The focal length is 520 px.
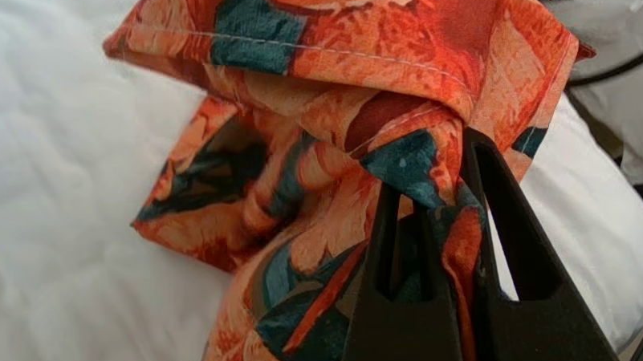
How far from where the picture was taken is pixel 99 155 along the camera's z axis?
429 mm

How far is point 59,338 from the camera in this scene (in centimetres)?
37.0

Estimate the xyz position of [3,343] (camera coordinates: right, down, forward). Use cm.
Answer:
(-19.7, 10.2, 35.8)

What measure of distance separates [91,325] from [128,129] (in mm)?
152

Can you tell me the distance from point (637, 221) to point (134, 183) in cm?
56.9

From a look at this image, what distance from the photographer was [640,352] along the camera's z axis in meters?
0.55

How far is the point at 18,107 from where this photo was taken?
43.0 centimetres

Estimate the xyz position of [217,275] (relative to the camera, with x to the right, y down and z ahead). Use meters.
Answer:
(-0.076, 0.072, 0.411)

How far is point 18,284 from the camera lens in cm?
37.3

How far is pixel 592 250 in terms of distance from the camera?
55.0 centimetres

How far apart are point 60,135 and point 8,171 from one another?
0.140 ft

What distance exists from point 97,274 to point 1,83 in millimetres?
171

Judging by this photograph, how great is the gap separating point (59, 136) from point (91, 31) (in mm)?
102

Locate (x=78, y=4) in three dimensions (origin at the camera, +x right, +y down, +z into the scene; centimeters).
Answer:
(-20.8, -15.3, 48.0)

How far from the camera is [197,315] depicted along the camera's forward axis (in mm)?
398

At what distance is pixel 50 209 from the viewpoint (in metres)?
0.41

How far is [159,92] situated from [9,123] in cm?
10.8

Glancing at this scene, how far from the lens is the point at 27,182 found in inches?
16.26
